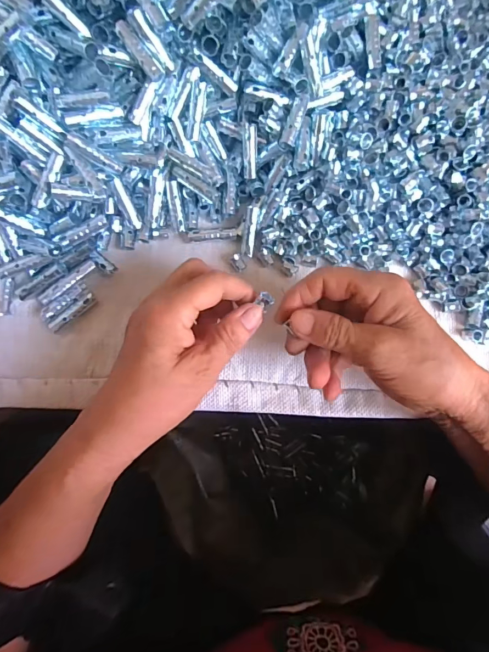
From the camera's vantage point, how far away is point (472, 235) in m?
0.296

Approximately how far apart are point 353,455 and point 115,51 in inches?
25.41

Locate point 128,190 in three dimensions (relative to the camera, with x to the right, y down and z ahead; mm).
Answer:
(-88, -104, 295)

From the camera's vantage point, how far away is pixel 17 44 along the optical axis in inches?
9.47

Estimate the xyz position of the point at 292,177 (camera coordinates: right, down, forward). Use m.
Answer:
(0.038, -0.117, 0.301)

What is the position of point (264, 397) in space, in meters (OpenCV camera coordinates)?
(0.016, 0.053, 0.302)

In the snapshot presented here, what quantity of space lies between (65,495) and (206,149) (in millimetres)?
247

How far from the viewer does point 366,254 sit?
31.3 centimetres

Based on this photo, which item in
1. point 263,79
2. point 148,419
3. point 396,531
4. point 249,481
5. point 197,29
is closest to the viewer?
point 148,419

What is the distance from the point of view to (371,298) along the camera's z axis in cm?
23.5

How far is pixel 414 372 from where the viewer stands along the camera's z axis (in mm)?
220

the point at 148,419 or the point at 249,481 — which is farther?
the point at 249,481

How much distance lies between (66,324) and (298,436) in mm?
423

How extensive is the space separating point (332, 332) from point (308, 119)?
163 mm

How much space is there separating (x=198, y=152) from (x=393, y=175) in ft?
0.493

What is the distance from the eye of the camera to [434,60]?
0.296 meters

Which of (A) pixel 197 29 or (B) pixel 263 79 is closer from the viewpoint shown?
(A) pixel 197 29

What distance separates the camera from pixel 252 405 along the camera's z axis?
30.0 centimetres

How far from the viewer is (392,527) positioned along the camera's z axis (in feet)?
1.444

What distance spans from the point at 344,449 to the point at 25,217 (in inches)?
23.74

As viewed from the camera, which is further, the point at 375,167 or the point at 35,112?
the point at 375,167

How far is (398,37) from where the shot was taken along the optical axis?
0.922 ft

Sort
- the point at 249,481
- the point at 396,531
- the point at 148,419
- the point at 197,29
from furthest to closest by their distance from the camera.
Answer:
the point at 249,481
the point at 396,531
the point at 197,29
the point at 148,419
